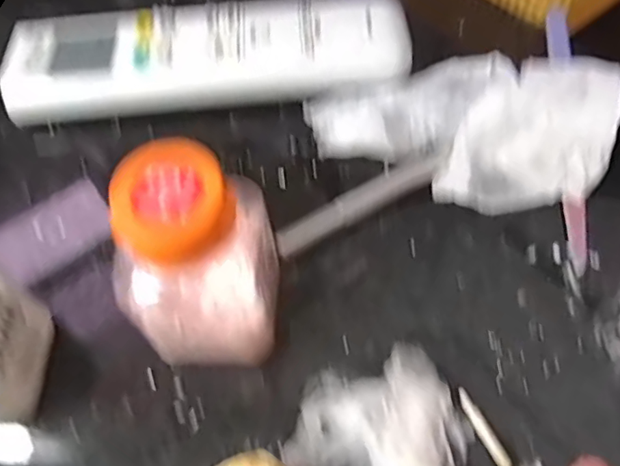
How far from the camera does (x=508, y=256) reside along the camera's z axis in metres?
0.205

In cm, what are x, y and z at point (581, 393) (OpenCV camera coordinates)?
(8.8, 5.2, 17.7)

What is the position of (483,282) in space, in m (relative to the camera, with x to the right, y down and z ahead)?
(0.063, 0.018, 0.199)

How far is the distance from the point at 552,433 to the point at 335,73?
0.163m

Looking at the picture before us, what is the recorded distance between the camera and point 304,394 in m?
0.179

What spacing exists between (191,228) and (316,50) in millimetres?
134

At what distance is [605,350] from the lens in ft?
0.605

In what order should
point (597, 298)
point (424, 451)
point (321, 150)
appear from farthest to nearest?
point (321, 150)
point (597, 298)
point (424, 451)

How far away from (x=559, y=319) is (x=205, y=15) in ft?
0.641

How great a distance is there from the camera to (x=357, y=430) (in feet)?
0.570

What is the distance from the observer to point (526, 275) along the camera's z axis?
0.200m

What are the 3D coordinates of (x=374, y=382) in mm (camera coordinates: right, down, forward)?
(21, 49, 181)

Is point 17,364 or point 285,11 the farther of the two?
point 285,11

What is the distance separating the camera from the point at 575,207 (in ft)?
0.686

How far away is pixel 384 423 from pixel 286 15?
179mm

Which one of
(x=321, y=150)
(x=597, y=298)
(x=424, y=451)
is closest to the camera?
(x=424, y=451)

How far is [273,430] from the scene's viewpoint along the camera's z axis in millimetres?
176

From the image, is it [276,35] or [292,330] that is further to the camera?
[276,35]

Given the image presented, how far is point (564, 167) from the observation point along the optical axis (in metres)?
0.210

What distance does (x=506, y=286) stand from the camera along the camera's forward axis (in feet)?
0.651

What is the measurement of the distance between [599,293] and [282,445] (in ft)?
0.400

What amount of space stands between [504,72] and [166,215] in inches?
7.04

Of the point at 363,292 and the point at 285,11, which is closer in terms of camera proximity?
the point at 363,292
